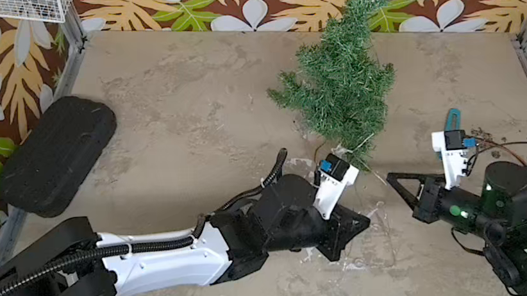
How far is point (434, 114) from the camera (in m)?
1.086
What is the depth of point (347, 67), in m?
0.723
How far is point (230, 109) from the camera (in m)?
1.095
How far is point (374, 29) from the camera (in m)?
1.273
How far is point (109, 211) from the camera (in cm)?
94.3
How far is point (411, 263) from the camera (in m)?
0.870
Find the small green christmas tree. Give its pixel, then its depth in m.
(339, 86), 0.790 m
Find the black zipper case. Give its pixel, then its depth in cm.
(62, 143), 95.6 cm
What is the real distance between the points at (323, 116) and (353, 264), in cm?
28.8
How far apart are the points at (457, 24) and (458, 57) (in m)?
0.114
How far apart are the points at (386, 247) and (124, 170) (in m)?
0.555
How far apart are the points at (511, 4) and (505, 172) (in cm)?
70.2
